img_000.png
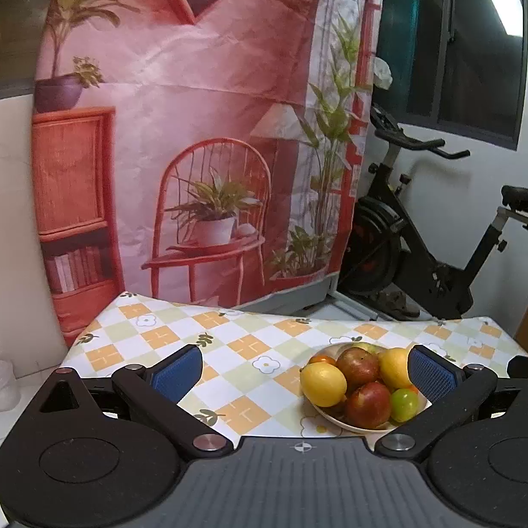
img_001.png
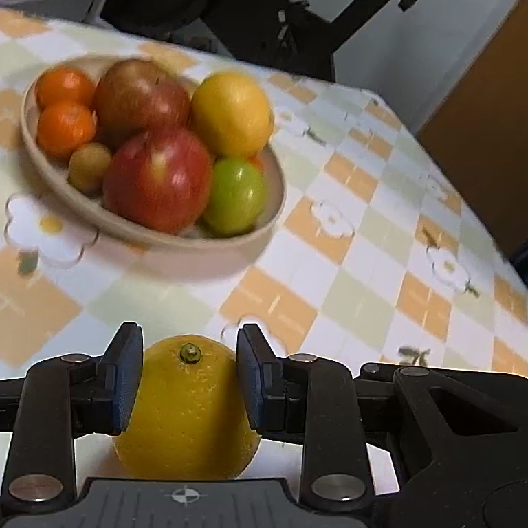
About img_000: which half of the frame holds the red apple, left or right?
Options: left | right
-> right
